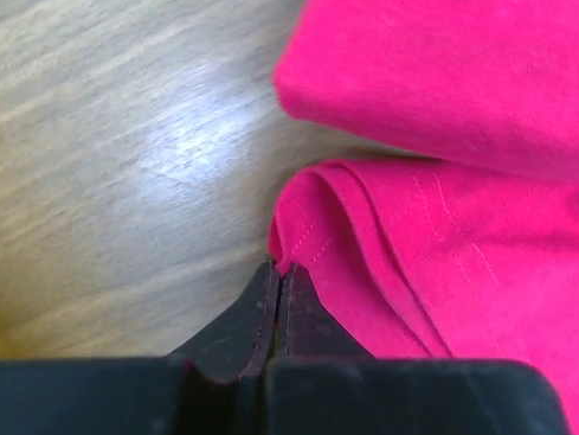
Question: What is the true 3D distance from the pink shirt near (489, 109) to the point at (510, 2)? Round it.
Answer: approx. 0.03 meters

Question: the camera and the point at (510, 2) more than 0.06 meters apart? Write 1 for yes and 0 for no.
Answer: 1

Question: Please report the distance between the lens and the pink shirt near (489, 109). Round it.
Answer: approx. 0.13 meters

